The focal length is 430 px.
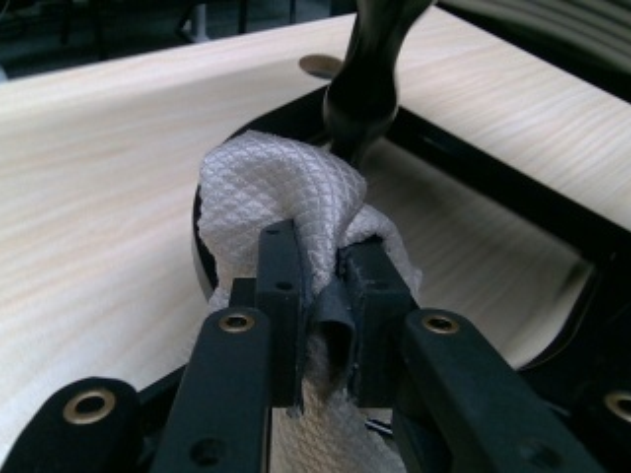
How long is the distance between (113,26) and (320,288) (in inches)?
76.30

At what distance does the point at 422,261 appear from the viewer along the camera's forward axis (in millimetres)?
256

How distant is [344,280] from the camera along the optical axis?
9.5cm

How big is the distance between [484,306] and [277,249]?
7.17 inches

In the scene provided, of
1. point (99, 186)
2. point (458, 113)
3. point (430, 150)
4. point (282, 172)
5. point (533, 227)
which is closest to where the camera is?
point (282, 172)

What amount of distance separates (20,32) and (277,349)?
195.7 cm

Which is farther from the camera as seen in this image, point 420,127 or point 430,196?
point 420,127

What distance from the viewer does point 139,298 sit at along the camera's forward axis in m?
0.202

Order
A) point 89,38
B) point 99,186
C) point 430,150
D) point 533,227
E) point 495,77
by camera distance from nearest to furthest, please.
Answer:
point 99,186
point 533,227
point 430,150
point 495,77
point 89,38

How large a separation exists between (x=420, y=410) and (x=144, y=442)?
0.145ft

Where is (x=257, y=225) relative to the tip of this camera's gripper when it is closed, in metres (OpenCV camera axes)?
(-0.016, -0.009, 0.003)

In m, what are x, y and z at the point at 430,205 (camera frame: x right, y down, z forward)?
(0.075, -0.020, 0.291)

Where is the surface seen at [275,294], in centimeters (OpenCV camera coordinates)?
(-0.7, 1.1, 7.8)

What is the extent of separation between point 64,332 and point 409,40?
17.45 inches

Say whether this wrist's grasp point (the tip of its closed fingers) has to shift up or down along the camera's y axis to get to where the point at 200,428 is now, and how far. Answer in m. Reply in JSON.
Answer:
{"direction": "down", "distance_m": 0.016}

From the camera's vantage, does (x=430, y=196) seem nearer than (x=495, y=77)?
Yes

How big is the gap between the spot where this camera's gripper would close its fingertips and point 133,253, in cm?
14.4

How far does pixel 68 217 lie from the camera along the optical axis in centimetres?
22.6

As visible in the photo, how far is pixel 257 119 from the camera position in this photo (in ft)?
0.992

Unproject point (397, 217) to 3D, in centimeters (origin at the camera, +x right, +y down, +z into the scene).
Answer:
(5.1, -1.2, 27.7)

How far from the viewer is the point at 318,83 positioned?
378 mm

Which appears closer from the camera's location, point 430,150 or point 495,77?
point 430,150

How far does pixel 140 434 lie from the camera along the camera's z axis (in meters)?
0.059

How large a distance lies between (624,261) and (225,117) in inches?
10.96

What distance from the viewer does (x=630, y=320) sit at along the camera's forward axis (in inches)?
9.37

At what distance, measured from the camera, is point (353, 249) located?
97mm

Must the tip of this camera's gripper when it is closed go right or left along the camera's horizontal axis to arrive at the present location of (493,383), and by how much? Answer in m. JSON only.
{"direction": "right", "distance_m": 0.025}
